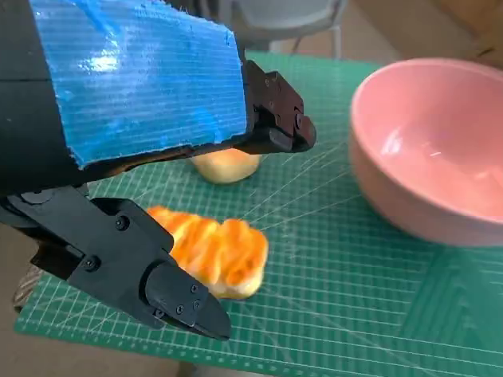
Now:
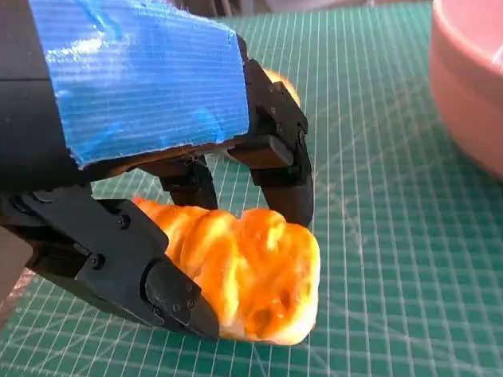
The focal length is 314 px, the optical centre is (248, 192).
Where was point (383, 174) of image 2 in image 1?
[316, 203]
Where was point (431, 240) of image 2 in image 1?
[339, 252]
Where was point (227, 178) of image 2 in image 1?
[204, 194]
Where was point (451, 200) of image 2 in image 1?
[356, 226]
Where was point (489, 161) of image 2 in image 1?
[376, 206]
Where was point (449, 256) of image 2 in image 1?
[348, 263]
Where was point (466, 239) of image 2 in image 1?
[360, 253]
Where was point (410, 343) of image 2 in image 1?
[316, 315]
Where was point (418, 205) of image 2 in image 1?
[335, 227]
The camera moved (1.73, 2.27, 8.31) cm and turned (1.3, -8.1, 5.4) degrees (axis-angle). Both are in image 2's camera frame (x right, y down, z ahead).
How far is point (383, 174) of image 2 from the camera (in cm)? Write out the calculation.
Match in image 1: (316, 203)
Lens distortion: small
Corrected for the turn = (316, 203) rotated by (-1.3, 8.1, -5.4) degrees = (365, 202)
Disparity in y = 202 - 174 = 28 px
Pixels from centre = 202 - 192 = 10 px
Depth = (focal length · move down - pixels from centre · move ahead) / disparity = (314 · 2.27 - 10 · 8.31) / 28 = (712.78 - 83.1) / 28 = 629.68 / 28 = 22.5 cm
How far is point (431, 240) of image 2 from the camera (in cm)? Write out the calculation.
Match in image 1: (339, 252)
Lens distortion: small
Corrected for the turn = (339, 252) rotated by (-1.3, 8.1, -5.4) degrees = (396, 251)
Disparity in x = 396 - 431 = -35 px
Pixels from centre = 396 - 248 = 148 px
Depth = (focal length · move right - pixels from centre · move ahead) / disparity = (314 · 1.73 - 148 · 8.31) / (-35) = (543.22 - 1229.88) / (-35) = -686.66 / (-35) = 19.6 cm
